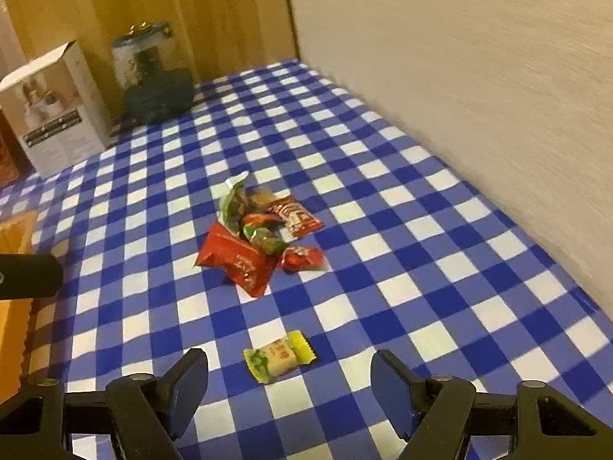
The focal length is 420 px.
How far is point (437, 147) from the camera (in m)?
0.448
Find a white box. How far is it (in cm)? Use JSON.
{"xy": [51, 101], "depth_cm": 55.2}
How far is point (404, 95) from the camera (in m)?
0.473
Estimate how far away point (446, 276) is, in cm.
32.5
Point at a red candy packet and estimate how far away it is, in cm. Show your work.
Location: (248, 267)
Endpoints: (204, 242), (269, 279)
Apparent span = sqrt((269 - 204)^2 + (279 - 242)^2) = 75 px
Physical span ≈ 6.4 cm
Depth = focal length * physical span / apparent span = 420 * 6.4 / 75 = 35.8 cm
